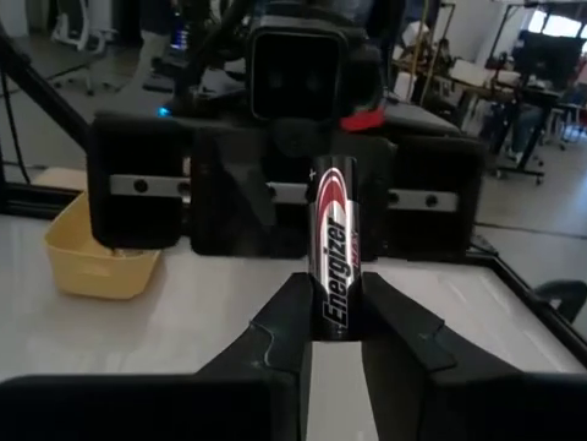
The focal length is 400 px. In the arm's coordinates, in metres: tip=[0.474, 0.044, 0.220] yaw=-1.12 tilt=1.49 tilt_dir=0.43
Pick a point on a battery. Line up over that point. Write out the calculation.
Battery: at (334, 210)
Where the gripper would land: (331, 290)
Error right in the picture ~ -0.002 m
Error up in the picture ~ 0.009 m
Picture right, in the arm's axes = (cos(yaw), sin(yaw)) = (cos(-1.12), sin(-1.12)) = (0.436, -0.900)
Picture up, in the arm's axes = (-sin(yaw), cos(yaw)) = (0.900, 0.436)
Move = error right * picture right + error up * picture up = -0.002 * (0.436, -0.900) + 0.009 * (0.900, 0.436) = (0.007, 0.006) m
Goal = tip + move = (0.474, 0.044) + (0.007, 0.006) = (0.481, 0.050) m
Distance to move = sqrt(0.007**2 + 0.006**2) = 0.009 m
Lined up before moving (within 0.02 m)? 0.009 < 0.02, so yes
